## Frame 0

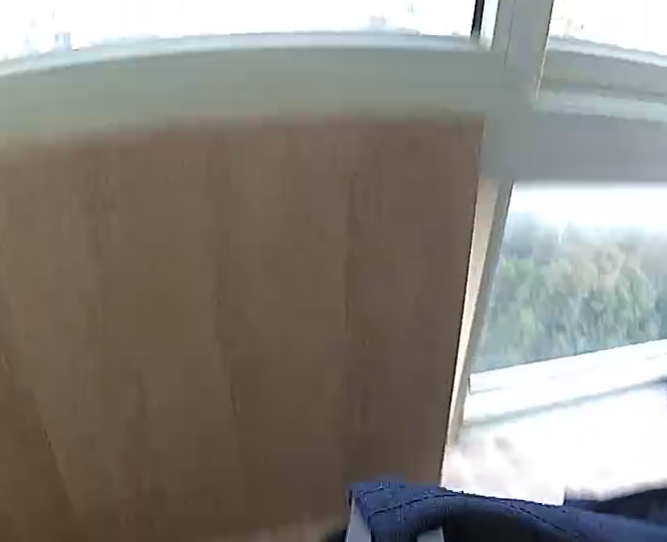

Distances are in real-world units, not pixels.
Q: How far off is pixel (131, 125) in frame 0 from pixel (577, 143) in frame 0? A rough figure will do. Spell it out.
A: three hundred seventy-eight millimetres
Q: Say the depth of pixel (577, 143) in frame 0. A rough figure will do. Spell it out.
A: five hundred seventeen millimetres
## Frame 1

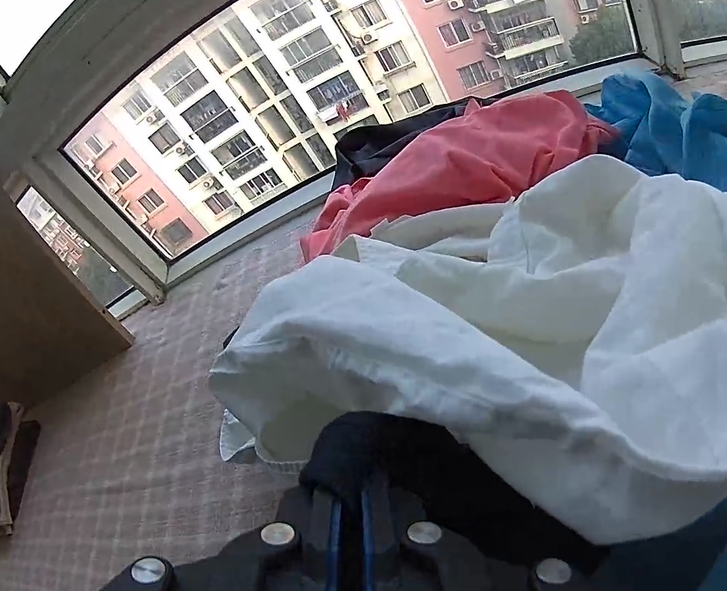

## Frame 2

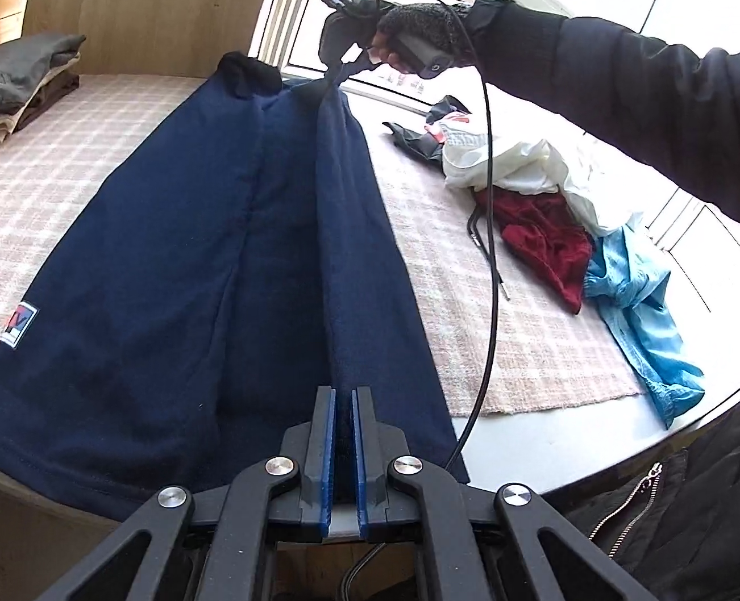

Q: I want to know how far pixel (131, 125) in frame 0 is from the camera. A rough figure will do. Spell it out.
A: four hundred twenty-seven millimetres
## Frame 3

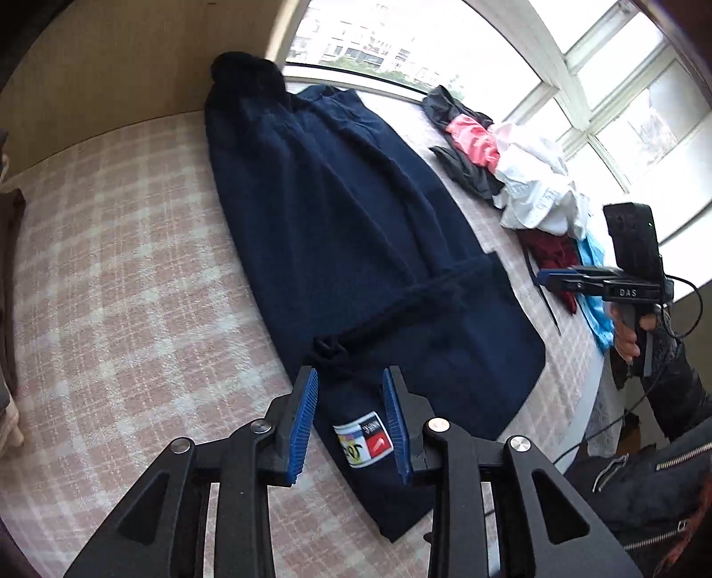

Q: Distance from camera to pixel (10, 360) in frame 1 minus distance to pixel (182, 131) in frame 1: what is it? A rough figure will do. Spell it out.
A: seventy-nine millimetres
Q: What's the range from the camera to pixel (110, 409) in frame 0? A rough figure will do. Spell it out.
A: four hundred ninety-nine millimetres
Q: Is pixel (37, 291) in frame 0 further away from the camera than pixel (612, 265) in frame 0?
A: nope
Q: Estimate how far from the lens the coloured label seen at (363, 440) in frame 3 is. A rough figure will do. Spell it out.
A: one hundred forty-nine millimetres
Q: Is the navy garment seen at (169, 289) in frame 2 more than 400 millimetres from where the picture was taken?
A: nope
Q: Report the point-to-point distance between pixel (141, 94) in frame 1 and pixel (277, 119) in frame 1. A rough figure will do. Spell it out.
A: one hundred ninety-six millimetres
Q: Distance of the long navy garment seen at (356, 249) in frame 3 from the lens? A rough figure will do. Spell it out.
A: two hundred fourteen millimetres
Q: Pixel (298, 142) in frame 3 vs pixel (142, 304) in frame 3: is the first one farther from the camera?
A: yep
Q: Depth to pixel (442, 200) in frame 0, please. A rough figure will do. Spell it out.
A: four hundred eighty-seven millimetres
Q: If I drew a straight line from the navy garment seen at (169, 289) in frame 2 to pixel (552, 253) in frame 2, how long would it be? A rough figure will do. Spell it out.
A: four hundred seventeen millimetres
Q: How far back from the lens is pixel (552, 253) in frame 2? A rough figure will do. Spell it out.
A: four hundred one millimetres
